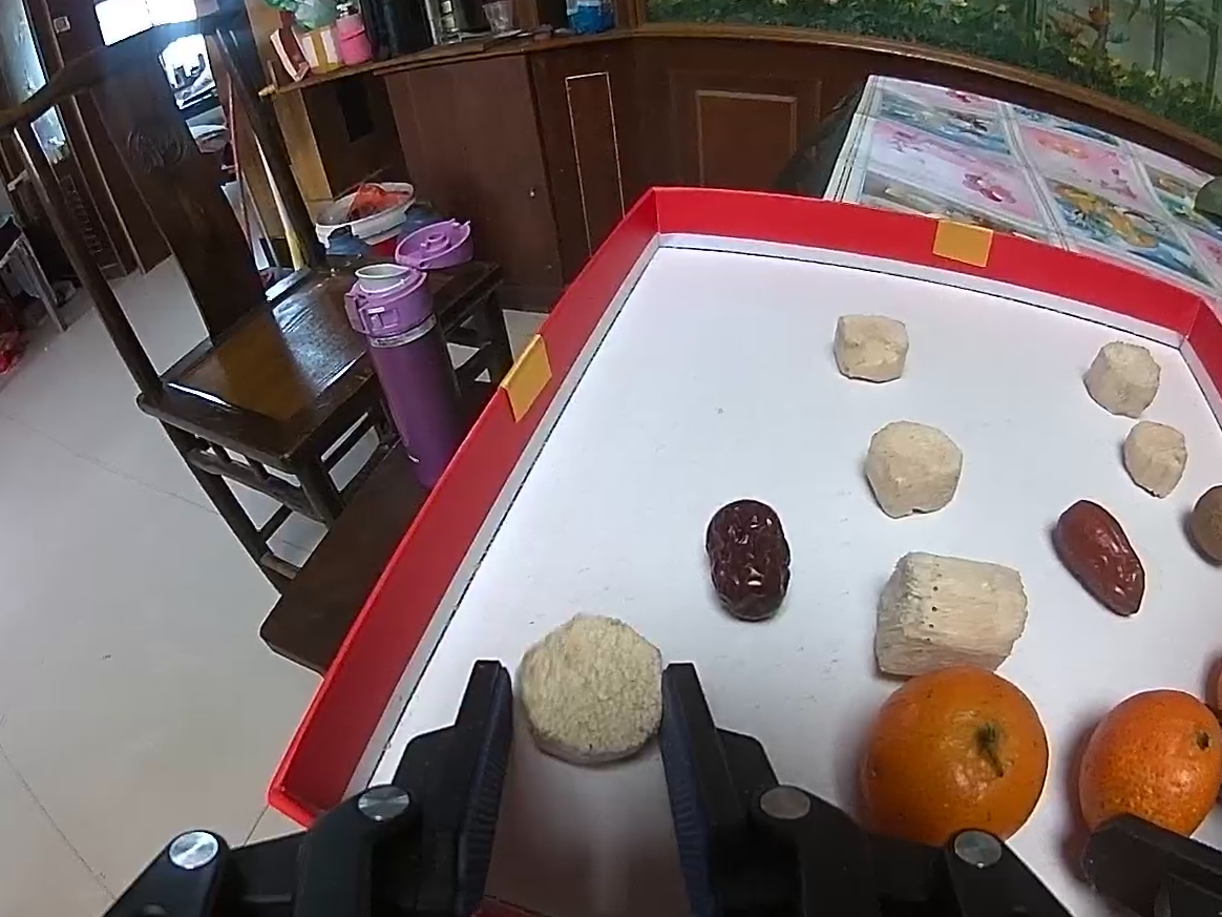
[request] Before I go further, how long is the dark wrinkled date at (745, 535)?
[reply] 2.6 centimetres
